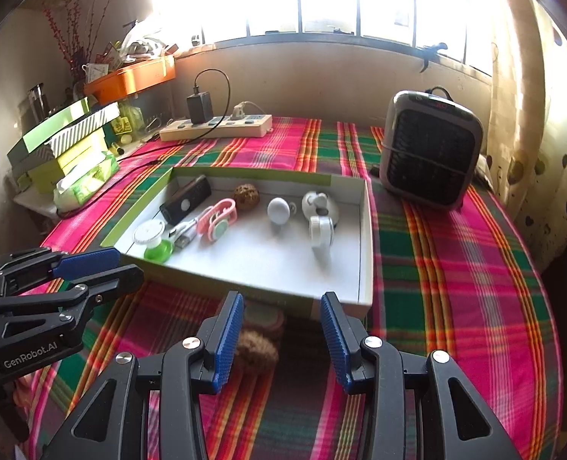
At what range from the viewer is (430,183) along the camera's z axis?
0.223 m

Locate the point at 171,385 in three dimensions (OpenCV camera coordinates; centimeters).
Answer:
(-3.3, 4.6, 5.2)

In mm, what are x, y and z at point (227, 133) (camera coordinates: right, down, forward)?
(-108, -187, 418)

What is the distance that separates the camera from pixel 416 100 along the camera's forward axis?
186mm

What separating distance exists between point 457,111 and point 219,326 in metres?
0.274

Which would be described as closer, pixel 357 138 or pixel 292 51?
pixel 357 138

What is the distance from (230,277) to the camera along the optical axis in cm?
18.8

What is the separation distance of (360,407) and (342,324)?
0.271 feet

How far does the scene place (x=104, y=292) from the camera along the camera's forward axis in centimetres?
10.0

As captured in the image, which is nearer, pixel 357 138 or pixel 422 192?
pixel 422 192

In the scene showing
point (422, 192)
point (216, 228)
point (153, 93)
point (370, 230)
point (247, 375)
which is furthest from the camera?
point (153, 93)

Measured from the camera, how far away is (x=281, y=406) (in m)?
0.116

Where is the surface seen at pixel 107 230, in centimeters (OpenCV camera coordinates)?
(-22.8, -0.1, 24.2)

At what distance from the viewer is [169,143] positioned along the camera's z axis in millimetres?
442

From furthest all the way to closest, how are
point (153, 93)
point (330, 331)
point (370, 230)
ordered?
point (153, 93) → point (370, 230) → point (330, 331)

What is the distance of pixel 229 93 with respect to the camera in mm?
542

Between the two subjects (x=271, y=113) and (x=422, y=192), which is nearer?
(x=422, y=192)

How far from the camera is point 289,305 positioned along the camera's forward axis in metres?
0.147

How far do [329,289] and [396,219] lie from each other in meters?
0.122

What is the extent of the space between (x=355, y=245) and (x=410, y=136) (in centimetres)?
13.5

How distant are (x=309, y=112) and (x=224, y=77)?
250mm

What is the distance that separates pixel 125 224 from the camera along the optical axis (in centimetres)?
20.4

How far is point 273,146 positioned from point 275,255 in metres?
0.236
